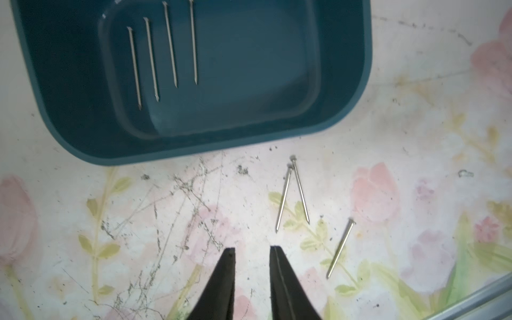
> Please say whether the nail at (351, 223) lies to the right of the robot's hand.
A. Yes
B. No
A
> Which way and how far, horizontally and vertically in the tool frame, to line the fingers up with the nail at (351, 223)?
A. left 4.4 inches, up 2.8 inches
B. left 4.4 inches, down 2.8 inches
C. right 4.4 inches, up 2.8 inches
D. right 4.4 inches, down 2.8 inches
D
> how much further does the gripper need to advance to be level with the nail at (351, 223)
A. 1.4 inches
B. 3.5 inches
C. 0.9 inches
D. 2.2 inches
B
